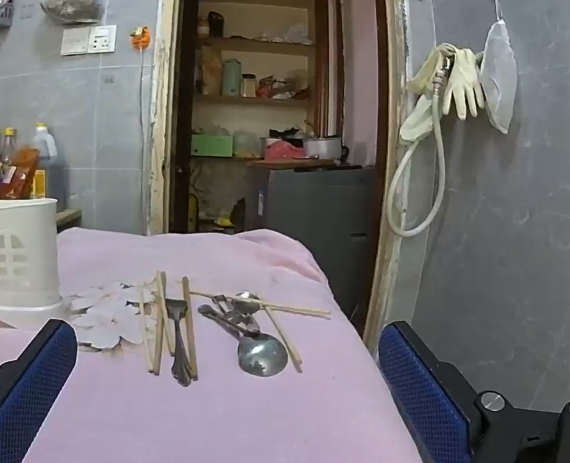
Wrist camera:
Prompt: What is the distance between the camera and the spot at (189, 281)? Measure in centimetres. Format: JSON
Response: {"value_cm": 48.3}

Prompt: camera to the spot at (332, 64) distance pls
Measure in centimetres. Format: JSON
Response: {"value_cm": 208.0}

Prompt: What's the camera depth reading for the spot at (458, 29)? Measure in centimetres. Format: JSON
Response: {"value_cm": 85.1}

